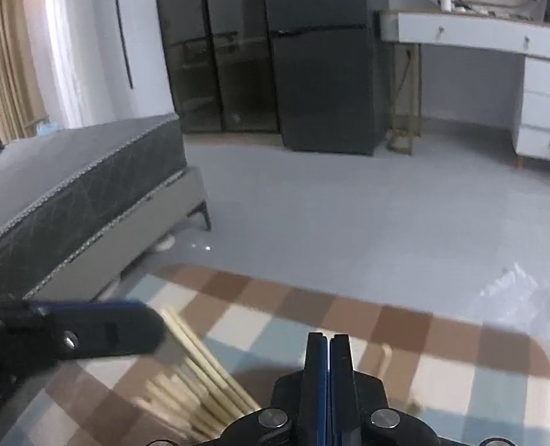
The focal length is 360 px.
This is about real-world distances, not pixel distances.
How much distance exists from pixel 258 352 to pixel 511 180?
1475 millimetres

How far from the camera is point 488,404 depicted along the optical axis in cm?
28.2

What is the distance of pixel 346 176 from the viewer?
1566mm

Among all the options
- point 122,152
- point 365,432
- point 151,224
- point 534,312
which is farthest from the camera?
point 151,224

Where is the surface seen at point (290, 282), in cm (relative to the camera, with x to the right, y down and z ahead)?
(4.4, 16.9, 103.4)

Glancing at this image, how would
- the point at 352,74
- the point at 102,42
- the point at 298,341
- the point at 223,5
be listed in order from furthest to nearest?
the point at 102,42 → the point at 223,5 → the point at 352,74 → the point at 298,341

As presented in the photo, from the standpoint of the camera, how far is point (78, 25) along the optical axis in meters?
2.081

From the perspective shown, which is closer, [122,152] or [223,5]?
[122,152]

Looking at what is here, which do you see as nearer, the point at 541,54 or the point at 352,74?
the point at 541,54

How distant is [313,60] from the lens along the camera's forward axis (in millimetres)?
1577

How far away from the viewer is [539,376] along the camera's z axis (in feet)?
0.944

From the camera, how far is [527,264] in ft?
2.996

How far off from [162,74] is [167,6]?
45.9cm

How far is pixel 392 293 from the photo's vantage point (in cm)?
92.7

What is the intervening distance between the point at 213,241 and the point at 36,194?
64.6 centimetres

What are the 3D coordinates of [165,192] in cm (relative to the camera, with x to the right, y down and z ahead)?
(-34.4, -9.7, 111.1)

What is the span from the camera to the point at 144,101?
7.714ft

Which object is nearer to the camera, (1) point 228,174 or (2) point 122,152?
(2) point 122,152

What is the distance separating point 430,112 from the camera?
1958 millimetres

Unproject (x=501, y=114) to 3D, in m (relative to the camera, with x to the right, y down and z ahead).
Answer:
(1.263, -0.654, 1.728)

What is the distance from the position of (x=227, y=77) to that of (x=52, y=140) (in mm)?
1025

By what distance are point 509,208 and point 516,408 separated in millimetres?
1158

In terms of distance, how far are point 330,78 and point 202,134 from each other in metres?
0.970
